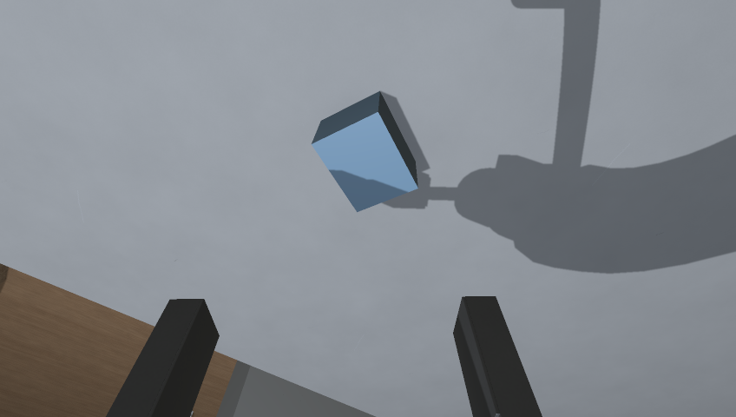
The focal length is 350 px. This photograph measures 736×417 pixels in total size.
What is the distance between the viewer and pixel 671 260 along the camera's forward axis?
30.0cm

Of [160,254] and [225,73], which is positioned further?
[160,254]

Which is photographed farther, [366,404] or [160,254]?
[366,404]

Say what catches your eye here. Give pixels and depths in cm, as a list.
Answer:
- block [366, 153]: 21.5 cm

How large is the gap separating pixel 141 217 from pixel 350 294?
0.659ft

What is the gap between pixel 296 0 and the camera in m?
0.200

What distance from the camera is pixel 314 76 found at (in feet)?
0.738

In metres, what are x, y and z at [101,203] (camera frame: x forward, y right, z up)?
(0.299, -0.226, 0.004)

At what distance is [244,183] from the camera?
0.912 feet

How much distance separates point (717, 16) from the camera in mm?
193

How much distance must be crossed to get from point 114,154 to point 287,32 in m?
0.169

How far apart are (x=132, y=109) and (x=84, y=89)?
31 mm

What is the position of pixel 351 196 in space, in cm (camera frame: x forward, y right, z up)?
(23.6, -1.1, 0.8)

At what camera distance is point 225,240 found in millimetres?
316

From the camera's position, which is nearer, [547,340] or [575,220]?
[575,220]

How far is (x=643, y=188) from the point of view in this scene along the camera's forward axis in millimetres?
260

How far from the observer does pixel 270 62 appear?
0.221 metres

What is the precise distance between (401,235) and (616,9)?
0.202 m
